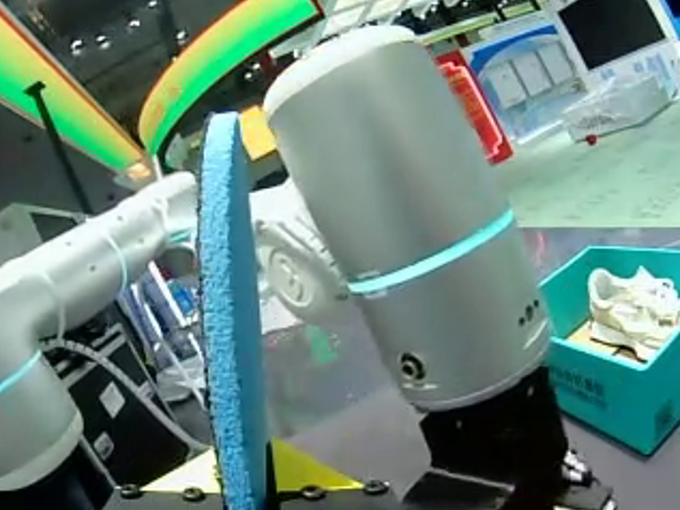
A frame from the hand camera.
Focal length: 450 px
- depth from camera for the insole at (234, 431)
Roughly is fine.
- Roughly 8 cm
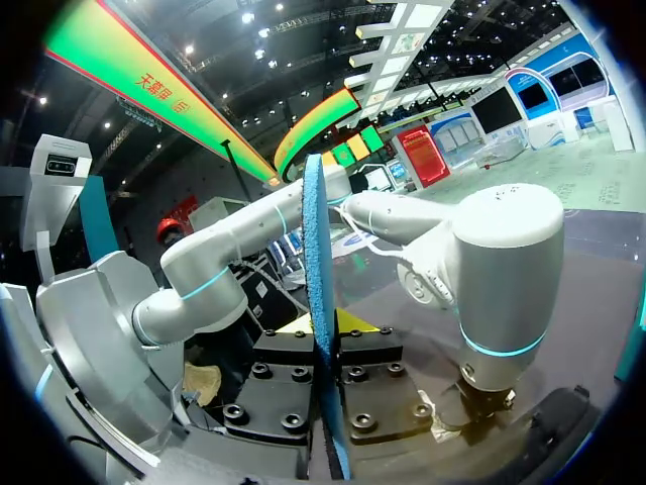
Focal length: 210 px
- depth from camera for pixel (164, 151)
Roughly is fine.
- Roughly 519 cm
